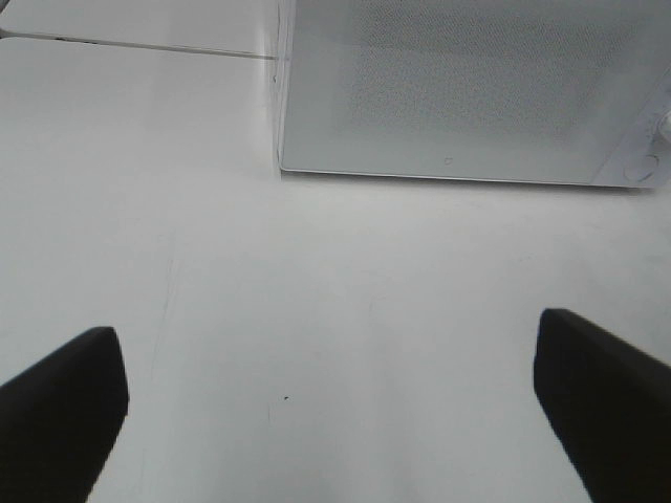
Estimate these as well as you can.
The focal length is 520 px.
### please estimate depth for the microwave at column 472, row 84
The depth is 0.401 meters.

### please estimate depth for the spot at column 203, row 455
The depth is 0.296 meters.

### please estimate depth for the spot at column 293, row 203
The depth is 0.441 meters.

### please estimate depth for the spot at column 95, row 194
The depth is 0.429 meters.

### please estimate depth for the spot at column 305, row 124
The depth is 0.407 meters.

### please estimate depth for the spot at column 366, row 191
The depth is 0.460 meters.

